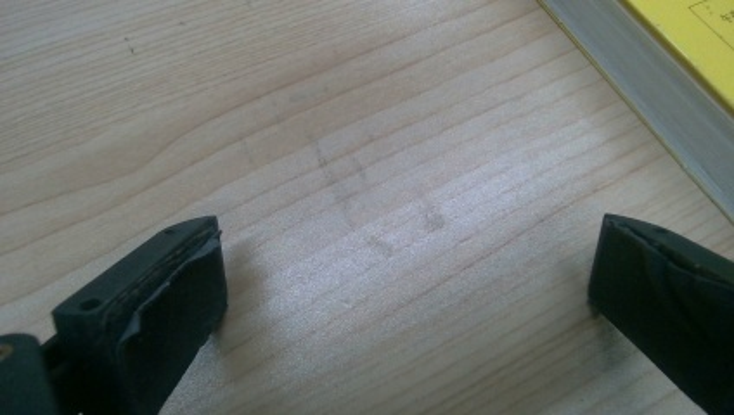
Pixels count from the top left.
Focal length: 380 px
**Question:** the depth at the yellow book at pixel column 691, row 33?
a: 2.3 centimetres
b: 4.8 centimetres
c: 21.3 centimetres
d: 10.1 centimetres
**Answer:** d

**Question:** Which one is more in the foreground, the spot at column 450, row 184 or the spot at column 218, row 293?
a: the spot at column 218, row 293
b: the spot at column 450, row 184
**Answer:** a

**Question:** I'd like the distance from the camera to the spot at column 551, row 296.
a: 3.9 centimetres
b: 9.9 centimetres
c: 6.2 centimetres
d: 15.7 centimetres
**Answer:** b

**Question:** Depth of the spot at column 37, row 63 from the viewer?
a: 12.5 centimetres
b: 7.6 centimetres
c: 20.7 centimetres
**Answer:** a

**Question:** Depth of the spot at column 113, row 204 from the viewer?
a: 10.8 centimetres
b: 21.4 centimetres
**Answer:** a

